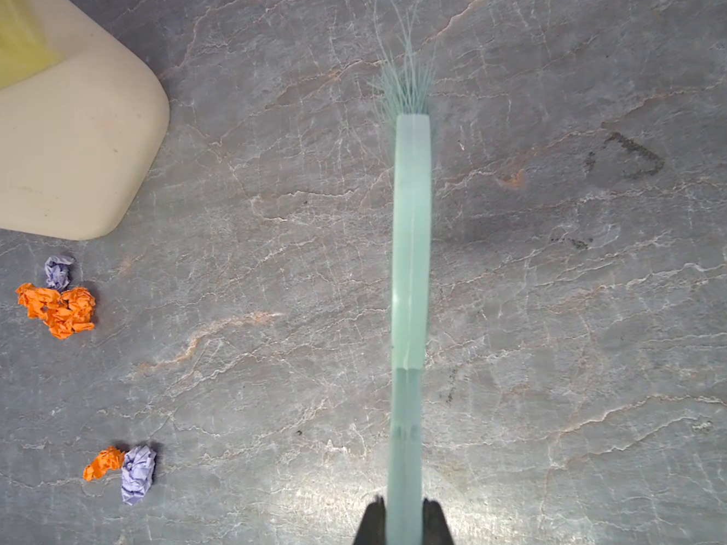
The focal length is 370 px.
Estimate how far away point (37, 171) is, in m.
0.29
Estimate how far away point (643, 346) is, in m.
0.25
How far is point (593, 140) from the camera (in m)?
0.27
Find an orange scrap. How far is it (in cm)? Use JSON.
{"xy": [67, 308], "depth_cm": 38.7}
